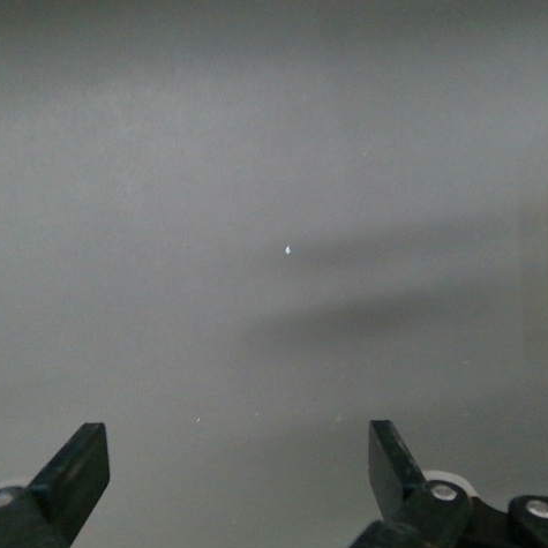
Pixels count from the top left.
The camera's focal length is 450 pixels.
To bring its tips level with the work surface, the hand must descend 314 millimetres.
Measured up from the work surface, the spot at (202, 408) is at 0 millimetres.
